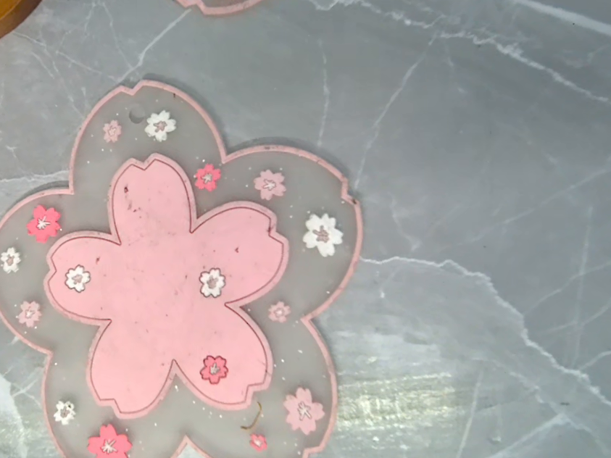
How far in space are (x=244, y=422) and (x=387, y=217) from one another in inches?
3.64

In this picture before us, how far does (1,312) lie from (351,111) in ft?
0.54

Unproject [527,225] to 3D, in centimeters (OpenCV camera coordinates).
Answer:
(7.3, -0.2, 20.4)

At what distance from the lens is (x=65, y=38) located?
188mm

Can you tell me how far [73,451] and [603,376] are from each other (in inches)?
7.83

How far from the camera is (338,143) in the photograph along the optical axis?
0.20 meters

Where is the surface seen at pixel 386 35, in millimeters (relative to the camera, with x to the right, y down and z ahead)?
(27, -68, 199)

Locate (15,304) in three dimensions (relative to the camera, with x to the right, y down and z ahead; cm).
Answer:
(-12.5, 3.1, 18.9)

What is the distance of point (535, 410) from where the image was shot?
20.6 cm

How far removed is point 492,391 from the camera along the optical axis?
8.07 inches

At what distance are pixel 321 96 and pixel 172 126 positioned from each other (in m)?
0.06

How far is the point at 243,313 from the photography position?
0.20 m

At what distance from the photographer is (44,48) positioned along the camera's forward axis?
0.615 feet

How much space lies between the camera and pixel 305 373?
19.9 centimetres

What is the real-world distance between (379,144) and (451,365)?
80 mm

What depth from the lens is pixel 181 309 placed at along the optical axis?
194 mm

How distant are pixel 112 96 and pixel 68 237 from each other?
5.9 centimetres

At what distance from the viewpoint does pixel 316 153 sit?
0.649 ft
